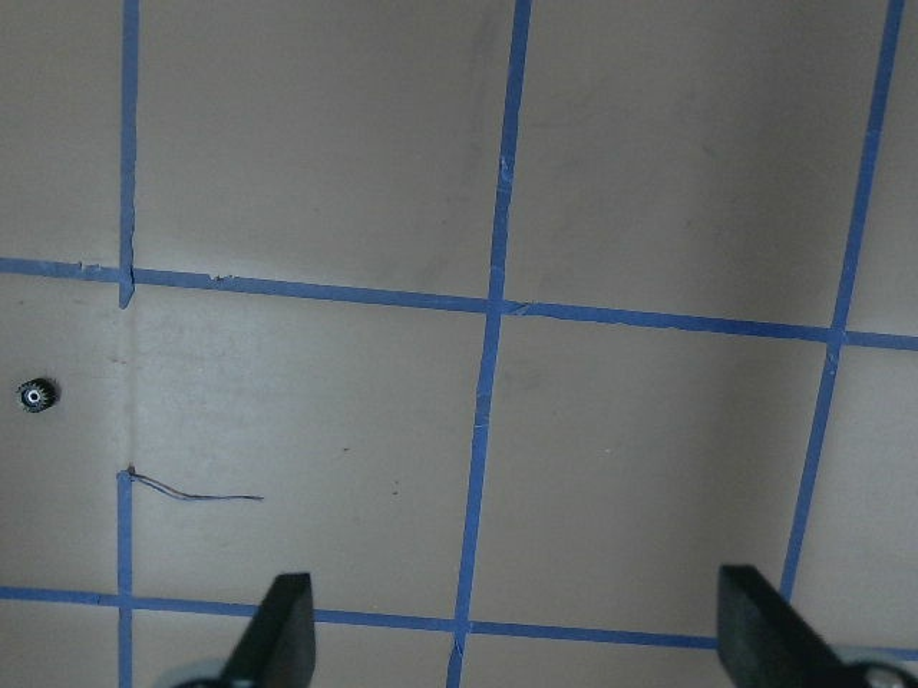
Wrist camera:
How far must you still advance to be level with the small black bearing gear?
28.4 centimetres
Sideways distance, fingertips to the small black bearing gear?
left: 30.0 centimetres
